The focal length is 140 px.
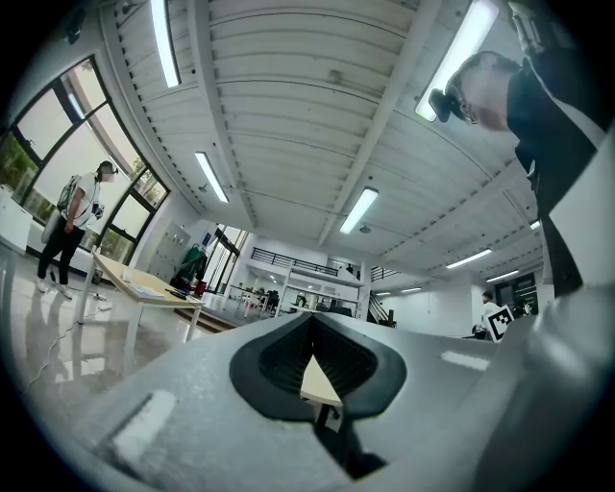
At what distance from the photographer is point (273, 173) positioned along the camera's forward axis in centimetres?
222.9

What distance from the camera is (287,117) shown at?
1.37 meters

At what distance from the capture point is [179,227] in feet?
8.80

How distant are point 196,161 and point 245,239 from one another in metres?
3.10

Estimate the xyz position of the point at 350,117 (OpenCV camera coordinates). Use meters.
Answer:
(0.432, -1.313, 1.236)

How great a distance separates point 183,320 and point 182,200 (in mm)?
2871

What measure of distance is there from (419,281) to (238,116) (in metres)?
6.42

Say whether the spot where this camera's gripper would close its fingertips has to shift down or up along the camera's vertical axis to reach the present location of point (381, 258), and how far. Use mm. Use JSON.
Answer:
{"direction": "down", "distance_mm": 440}

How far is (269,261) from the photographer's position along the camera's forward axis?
4.79 m

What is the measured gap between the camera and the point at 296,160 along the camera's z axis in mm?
1925

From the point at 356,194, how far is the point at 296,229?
1934mm

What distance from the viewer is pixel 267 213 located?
3408 millimetres

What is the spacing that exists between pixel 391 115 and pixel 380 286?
215.29 inches

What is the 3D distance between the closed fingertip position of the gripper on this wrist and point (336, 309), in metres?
1.91

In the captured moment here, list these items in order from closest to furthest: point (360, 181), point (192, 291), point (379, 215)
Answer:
1. point (360, 181)
2. point (379, 215)
3. point (192, 291)

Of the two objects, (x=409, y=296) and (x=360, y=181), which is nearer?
(x=360, y=181)

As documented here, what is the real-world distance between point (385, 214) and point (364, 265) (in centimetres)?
184.7

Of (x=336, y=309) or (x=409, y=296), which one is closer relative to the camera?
(x=336, y=309)

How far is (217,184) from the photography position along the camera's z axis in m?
2.14

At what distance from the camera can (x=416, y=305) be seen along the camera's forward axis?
14.846 feet

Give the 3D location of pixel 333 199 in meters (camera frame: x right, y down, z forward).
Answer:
(0.429, -0.736, 2.475)

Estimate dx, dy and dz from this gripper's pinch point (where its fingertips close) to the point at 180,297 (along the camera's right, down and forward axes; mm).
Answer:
(-1336, 526, 1034)

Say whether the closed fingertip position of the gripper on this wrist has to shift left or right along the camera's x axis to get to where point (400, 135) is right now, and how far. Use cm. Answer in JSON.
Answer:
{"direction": "right", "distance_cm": 99.9}

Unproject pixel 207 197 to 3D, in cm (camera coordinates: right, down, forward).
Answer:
(-267.8, -114.5, 325.7)

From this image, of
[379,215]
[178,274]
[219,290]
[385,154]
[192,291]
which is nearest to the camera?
[385,154]

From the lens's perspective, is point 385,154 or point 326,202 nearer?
point 385,154

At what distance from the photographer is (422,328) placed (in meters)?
3.99
